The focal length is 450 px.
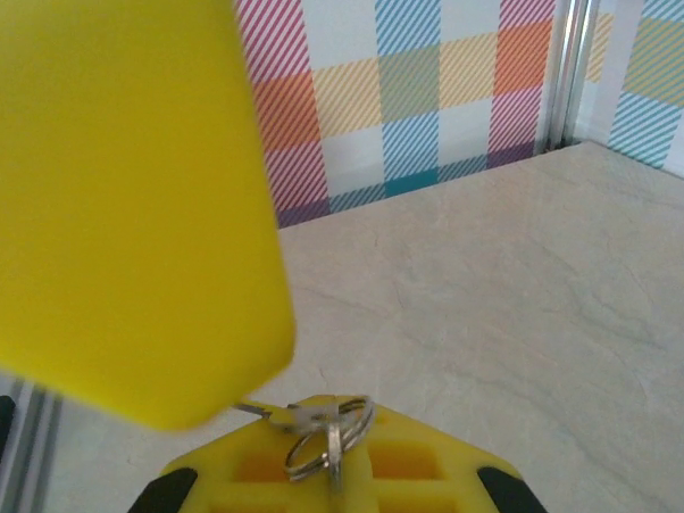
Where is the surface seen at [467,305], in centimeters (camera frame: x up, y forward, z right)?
(-4.5, 41.4, 11.5)

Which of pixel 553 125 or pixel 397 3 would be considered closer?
pixel 397 3

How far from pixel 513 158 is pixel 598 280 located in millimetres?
350

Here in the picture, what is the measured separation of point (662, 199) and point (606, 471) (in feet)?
1.193

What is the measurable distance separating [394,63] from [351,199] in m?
0.191

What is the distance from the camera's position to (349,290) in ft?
1.469

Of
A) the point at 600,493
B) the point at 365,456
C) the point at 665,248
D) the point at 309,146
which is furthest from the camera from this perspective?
the point at 309,146

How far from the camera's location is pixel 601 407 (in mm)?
319

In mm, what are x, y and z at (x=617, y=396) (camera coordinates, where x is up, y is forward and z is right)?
(-100, 325, 198)

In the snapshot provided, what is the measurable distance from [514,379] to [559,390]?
0.032 meters

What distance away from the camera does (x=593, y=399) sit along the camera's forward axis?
0.324 m

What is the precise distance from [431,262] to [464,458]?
412 mm

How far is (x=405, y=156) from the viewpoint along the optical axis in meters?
0.643

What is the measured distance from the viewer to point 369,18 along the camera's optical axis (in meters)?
0.522

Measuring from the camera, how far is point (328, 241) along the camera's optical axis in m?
0.521

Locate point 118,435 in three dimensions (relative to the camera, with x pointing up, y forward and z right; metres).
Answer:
(-0.139, 0.341, -0.174)

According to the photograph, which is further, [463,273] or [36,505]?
[463,273]

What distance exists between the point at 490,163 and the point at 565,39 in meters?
0.193

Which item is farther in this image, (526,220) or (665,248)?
(526,220)

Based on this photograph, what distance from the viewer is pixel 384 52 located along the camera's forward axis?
0.551 meters

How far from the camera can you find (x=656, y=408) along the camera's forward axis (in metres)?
0.314

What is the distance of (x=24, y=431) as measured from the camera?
35.0 centimetres

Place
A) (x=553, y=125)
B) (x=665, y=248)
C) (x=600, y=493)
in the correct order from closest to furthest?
(x=600, y=493) < (x=665, y=248) < (x=553, y=125)
